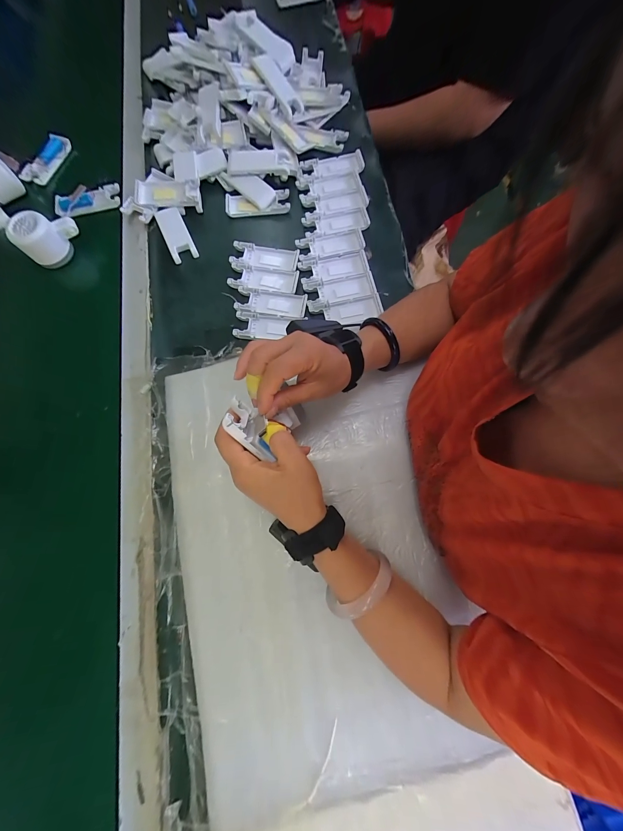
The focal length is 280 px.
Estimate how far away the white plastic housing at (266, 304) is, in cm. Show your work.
Edges: (234, 303), (306, 308)
Actual span ≈ 10.8 cm
Span in the image = sqrt((306 - 234)^2 + (308 - 303)^2) = 72 px
Distance = focal length * actual span / span in the image = 280 * 10.8 / 72 = 42.0 cm
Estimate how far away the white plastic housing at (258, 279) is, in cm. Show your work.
Edges: (227, 280), (298, 280)
Actual span ≈ 11.0 cm
Span in the image = 298 - 227 = 71 px
Distance = focal length * actual span / span in the image = 280 * 11.0 / 71 = 43.4 cm
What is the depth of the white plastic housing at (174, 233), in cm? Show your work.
Edges: (156, 211), (180, 264)
Actual span ≈ 9.3 cm
Span in the image = sqrt((180 - 156)^2 + (264 - 211)^2) = 58 px
Distance = focal length * actual span / span in the image = 280 * 9.3 / 58 = 44.9 cm
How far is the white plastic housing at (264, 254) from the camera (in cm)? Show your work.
Edges: (229, 257), (296, 267)
Actual span ≈ 10.7 cm
Span in the image = sqrt((296 - 229)^2 + (267 - 257)^2) = 68 px
Distance = focal length * actual span / span in the image = 280 * 10.7 / 68 = 44.1 cm
